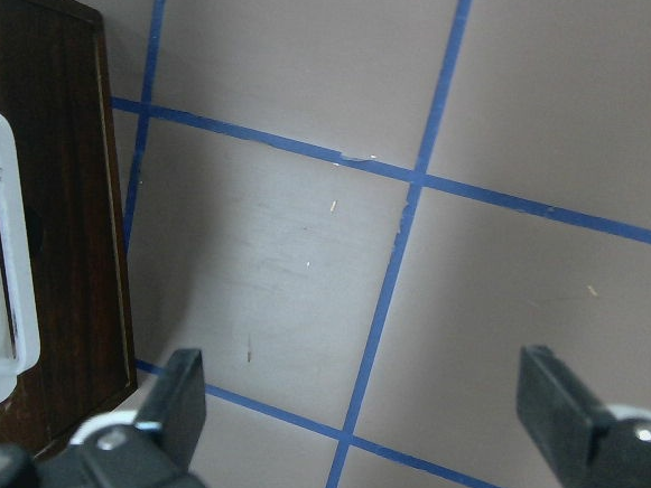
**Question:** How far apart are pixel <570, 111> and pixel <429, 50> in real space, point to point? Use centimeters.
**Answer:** Somewhere around 10.9 centimeters.

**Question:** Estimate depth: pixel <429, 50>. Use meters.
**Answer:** It's 0.382 meters away.

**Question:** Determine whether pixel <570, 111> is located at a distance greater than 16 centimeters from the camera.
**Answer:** yes

